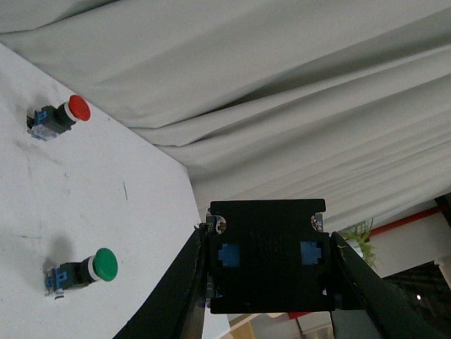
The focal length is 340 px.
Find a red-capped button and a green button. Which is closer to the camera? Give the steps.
Red-capped button: pixel (78, 106), depth ≈ 45.0 cm
Green button: pixel (105, 264), depth ≈ 38.4 cm
Comparison: 38.4 < 45.0
Answer: green button
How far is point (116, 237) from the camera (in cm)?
55.0
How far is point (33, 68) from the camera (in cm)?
50.5
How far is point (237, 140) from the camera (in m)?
0.85
